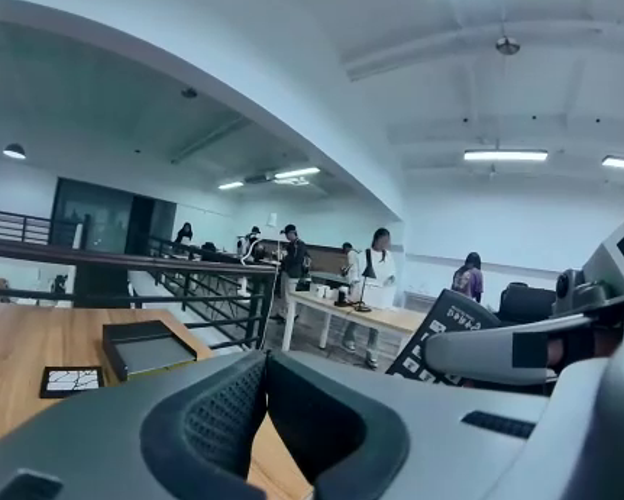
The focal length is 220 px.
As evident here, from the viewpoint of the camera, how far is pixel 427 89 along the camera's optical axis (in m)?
2.553

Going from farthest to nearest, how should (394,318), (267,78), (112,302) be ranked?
(394,318) → (267,78) → (112,302)

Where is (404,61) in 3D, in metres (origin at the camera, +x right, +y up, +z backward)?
(1.203, 2.180, -2.089)

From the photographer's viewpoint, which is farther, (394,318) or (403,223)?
(403,223)

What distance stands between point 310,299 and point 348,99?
2539mm

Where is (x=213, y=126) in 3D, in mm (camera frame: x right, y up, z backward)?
(-1901, 2522, -3745)

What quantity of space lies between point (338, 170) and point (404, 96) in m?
1.662

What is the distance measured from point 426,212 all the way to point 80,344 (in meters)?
5.269

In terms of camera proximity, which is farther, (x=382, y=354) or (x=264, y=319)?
(x=382, y=354)

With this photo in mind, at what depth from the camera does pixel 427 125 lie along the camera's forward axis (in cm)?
329.6

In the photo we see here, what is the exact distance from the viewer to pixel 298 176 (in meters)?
4.956

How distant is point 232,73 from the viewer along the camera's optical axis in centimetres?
120.5

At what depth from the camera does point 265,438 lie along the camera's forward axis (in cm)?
40.1

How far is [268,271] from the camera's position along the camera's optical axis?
1707 mm

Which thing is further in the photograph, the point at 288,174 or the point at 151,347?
the point at 288,174

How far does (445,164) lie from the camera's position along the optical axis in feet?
13.953

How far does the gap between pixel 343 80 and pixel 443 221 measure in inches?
130.14

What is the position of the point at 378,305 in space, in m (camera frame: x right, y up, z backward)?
(0.676, -0.548, -2.191)

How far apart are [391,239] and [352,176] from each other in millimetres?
2484

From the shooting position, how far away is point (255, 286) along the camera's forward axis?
184.3 cm

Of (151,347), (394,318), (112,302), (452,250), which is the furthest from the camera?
(452,250)

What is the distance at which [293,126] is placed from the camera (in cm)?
174.4

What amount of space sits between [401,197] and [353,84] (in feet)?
8.345
